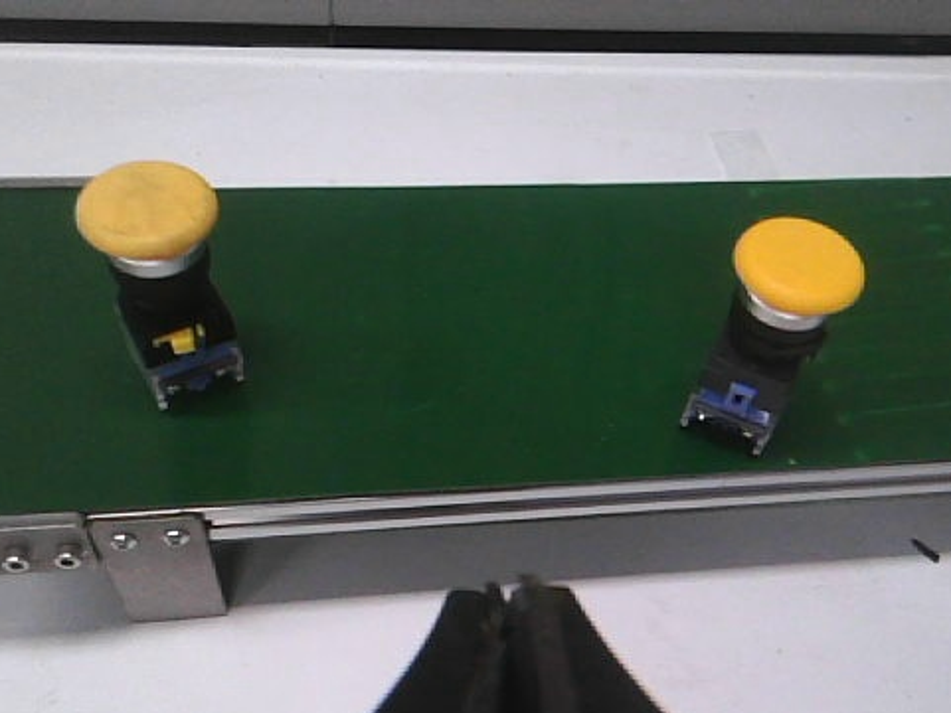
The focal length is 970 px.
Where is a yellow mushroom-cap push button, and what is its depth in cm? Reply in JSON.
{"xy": [147, 212], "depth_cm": 27.2}
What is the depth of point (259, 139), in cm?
51.1
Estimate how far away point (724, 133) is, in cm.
55.0
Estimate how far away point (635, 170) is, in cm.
52.5
